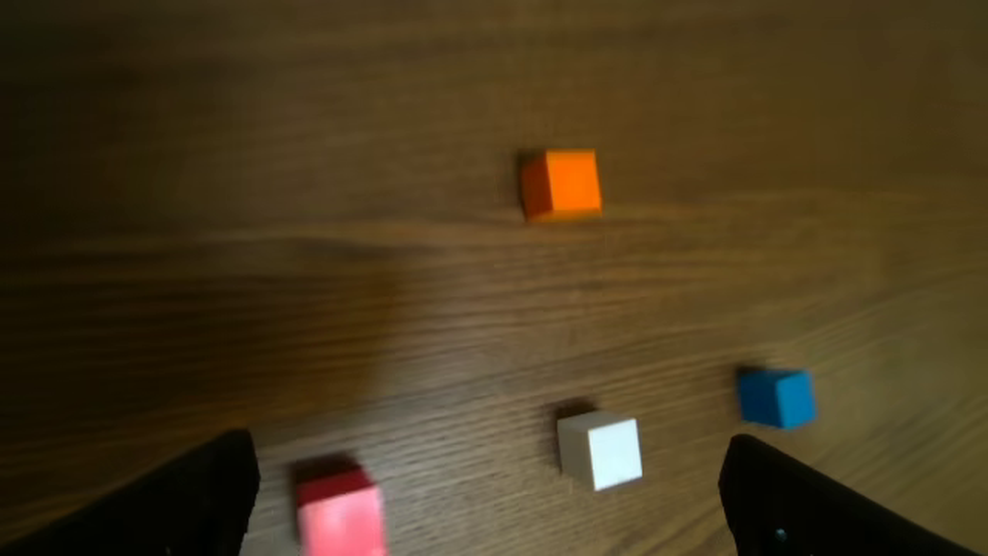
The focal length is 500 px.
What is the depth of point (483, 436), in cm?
21.9
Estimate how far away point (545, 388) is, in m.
0.23
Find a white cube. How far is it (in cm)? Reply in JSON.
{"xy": [598, 434], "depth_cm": 21.5}
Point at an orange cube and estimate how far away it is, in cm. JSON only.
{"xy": [561, 184], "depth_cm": 22.1}
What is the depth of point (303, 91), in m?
0.21
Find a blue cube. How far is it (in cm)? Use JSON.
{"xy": [774, 391], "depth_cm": 26.0}
